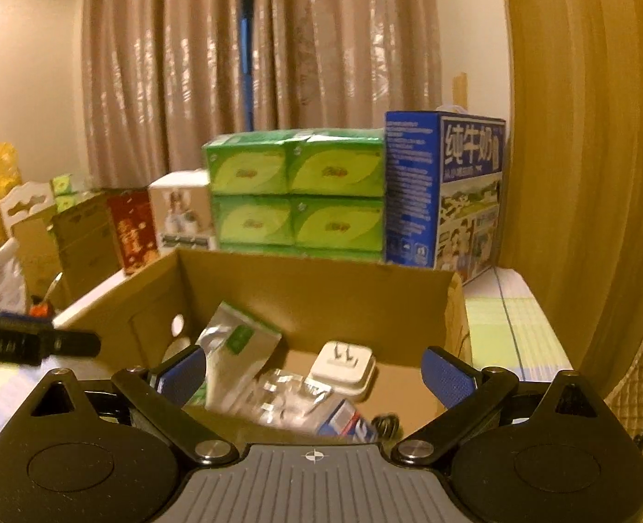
The spot at <489, 256> is less than 30 cm from camera, true? Answer yes or no. -> No.
Between the spot at <400, 117> and the spot at <142, 32>, what's the distance? Tell me briefly. -> Best guess: 164 cm.
What is the true 3D distance from the spot at <489, 256> to the spot at <355, 3>? Answer in a sentence. -> They're about 121 cm apart.
Between the spot at <114, 192> and the spot at <178, 275>, what's closest to the camera? Answer in a sentence. -> The spot at <178, 275> is the nearer one.
What's the extra depth of the spot at <355, 3> beyond the spot at <511, 339>? Tell me briefly. -> 72 cm, approximately.
does the spot at <142, 32> sit closer to the lens than the spot at <400, 117> does
Answer yes or no. -> No.
I'm wondering how far the spot at <511, 339> is from the spot at <114, 192>. Answer in a sentence. -> They're about 179 cm apart.
